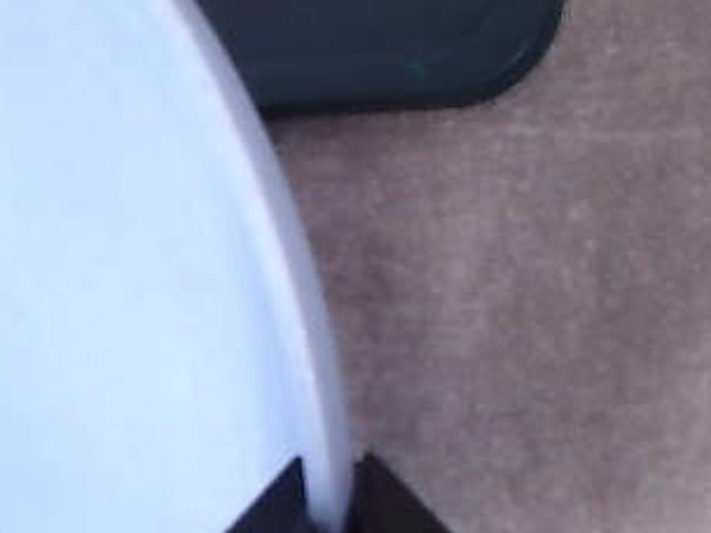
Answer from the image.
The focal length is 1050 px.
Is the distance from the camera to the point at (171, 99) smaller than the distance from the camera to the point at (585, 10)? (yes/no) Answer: yes
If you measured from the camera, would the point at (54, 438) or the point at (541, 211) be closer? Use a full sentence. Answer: Between the point at (54, 438) and the point at (541, 211), the one closer to the camera is the point at (54, 438).
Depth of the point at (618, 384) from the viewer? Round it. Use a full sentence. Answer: The z-distance from the camera to the point at (618, 384) is 0.22 meters.
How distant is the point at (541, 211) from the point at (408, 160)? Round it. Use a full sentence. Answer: The Euclidean distance from the point at (408, 160) to the point at (541, 211) measures 0.03 meters.
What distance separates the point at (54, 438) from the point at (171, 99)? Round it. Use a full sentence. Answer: The point at (54, 438) and the point at (171, 99) are 0.06 meters apart.
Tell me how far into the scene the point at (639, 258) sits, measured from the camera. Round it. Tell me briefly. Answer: The depth of the point at (639, 258) is 0.22 meters.
